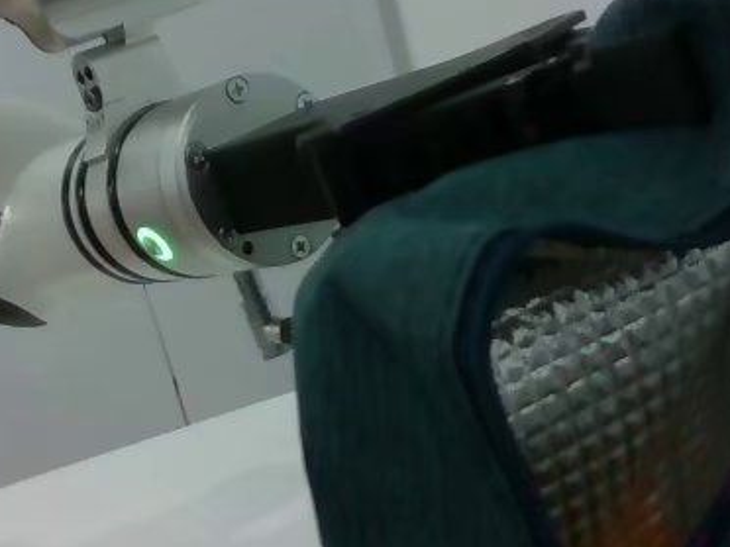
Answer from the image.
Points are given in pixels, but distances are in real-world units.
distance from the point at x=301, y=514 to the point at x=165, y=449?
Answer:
15 cm
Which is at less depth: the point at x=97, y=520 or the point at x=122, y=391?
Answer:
The point at x=97, y=520 is closer.
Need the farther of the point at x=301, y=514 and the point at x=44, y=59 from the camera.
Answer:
The point at x=44, y=59 is the farther one.
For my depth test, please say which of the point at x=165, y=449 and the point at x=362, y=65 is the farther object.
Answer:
That's the point at x=362, y=65.
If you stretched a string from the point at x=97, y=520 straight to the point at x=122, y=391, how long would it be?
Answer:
Around 81 cm, point to point.
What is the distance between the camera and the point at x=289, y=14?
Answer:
The camera is 135 cm from the point at x=289, y=14.
